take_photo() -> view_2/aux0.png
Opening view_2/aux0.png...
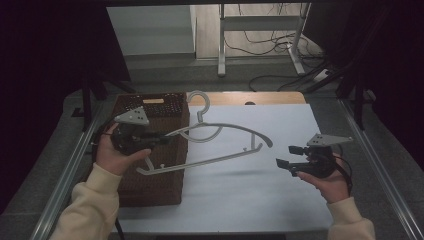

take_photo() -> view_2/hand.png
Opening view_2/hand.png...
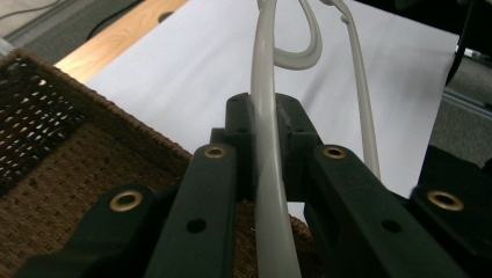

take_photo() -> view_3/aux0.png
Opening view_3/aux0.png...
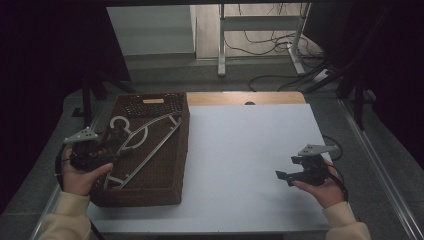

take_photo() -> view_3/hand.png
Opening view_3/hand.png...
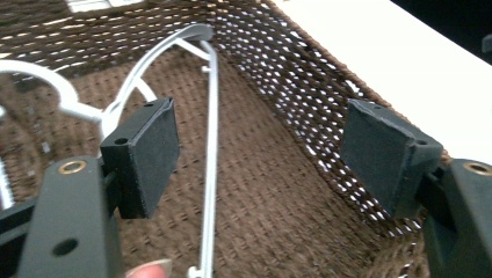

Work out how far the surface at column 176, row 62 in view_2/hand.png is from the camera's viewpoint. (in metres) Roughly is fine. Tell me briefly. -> Looks like 0.43 meters.
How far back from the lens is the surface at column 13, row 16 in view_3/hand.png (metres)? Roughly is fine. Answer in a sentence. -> The depth is 0.24 meters.
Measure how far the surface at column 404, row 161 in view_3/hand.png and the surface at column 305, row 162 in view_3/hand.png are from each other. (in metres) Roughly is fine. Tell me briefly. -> About 0.22 meters, straight-line.
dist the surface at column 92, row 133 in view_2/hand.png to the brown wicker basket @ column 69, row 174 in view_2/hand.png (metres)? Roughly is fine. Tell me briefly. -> About 0.06 meters.
